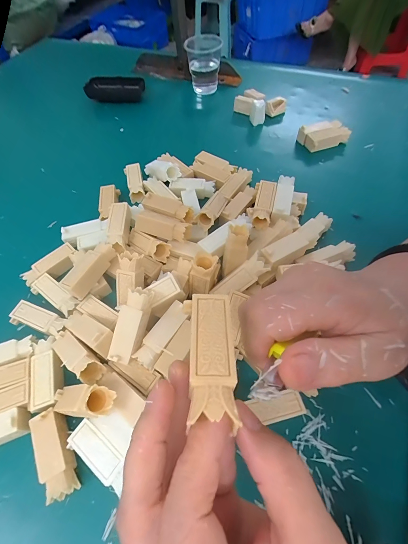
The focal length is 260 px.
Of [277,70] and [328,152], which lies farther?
[277,70]

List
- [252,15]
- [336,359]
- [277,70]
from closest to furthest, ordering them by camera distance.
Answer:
[336,359] < [277,70] < [252,15]

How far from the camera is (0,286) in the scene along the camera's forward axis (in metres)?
0.307

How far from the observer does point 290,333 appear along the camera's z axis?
0.126 metres

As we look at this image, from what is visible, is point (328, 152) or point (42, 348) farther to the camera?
point (328, 152)

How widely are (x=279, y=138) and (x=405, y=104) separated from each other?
287 mm

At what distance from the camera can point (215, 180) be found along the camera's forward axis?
0.352 m

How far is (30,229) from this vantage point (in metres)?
0.351

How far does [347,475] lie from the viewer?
196mm

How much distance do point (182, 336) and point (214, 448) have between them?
0.131m

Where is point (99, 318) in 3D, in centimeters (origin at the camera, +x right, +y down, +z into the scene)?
(-10.2, 4.6, 25.6)

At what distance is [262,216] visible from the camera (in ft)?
0.945

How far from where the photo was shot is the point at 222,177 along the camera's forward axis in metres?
0.353

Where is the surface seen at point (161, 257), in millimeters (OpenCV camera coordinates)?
(-46, -15, 285)

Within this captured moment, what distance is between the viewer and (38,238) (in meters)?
0.341

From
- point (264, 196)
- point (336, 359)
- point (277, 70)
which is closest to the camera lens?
point (336, 359)

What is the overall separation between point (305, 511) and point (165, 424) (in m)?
0.058

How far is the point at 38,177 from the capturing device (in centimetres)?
40.1

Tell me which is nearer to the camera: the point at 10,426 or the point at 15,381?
the point at 10,426

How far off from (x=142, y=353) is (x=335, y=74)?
1.952 ft

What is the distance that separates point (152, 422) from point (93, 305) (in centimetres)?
18.6

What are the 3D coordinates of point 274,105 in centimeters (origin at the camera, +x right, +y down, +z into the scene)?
(11.9, -28.0, 44.3)

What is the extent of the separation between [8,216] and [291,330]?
0.408 metres
